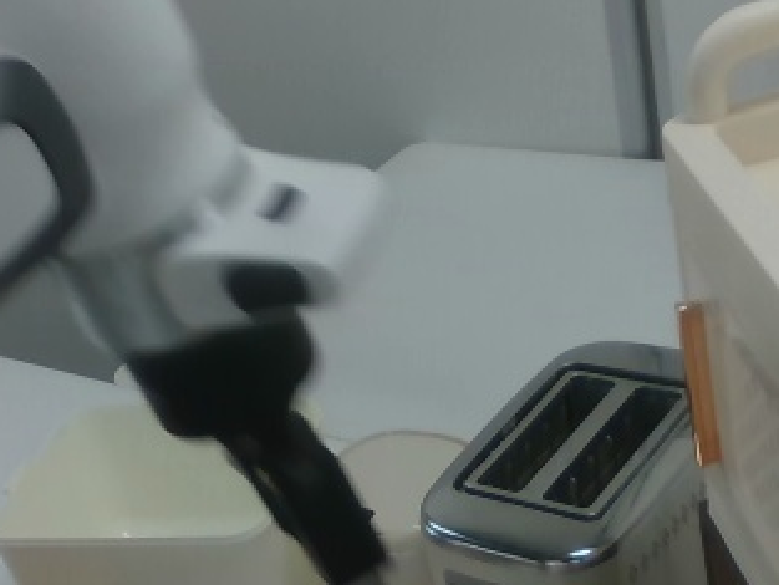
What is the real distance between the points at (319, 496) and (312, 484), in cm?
0.6
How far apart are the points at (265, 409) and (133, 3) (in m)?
0.169
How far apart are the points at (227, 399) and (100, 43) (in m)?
0.153
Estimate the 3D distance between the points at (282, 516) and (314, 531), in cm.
3.7
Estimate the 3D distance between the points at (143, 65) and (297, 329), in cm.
13.5
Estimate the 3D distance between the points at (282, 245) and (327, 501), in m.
0.112
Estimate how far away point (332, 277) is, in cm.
54.5
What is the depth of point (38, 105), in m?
0.502
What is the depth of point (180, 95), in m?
0.546
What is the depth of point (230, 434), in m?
0.612
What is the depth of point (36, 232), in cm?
50.8
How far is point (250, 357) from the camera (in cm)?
59.7
